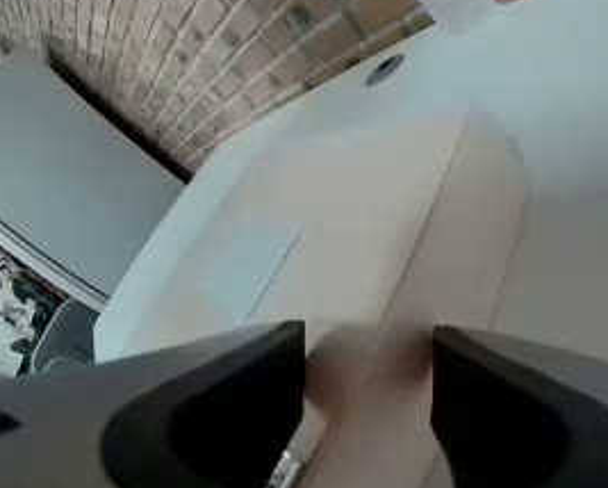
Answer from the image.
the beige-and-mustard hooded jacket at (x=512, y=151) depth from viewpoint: can't see any beige-and-mustard hooded jacket
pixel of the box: (x=347, y=213)
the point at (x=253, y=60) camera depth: 60.2 cm
